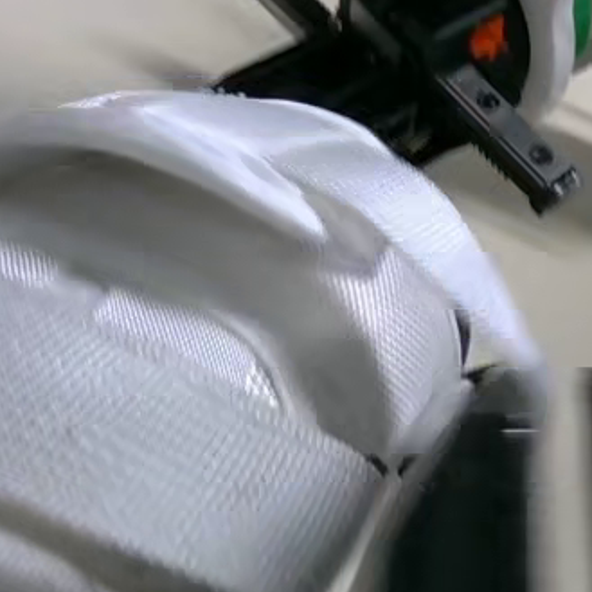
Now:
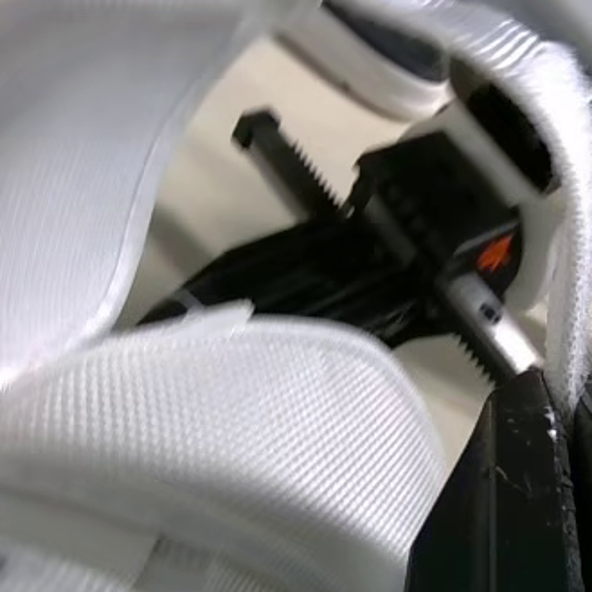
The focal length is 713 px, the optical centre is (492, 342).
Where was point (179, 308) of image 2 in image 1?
hidden
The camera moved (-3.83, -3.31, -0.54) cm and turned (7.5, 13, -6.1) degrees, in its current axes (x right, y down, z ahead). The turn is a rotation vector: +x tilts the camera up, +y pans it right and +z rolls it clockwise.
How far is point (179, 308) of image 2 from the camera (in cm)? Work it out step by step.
In image 1: hidden, so can't triangulate
Depth ≈ 15.0 cm
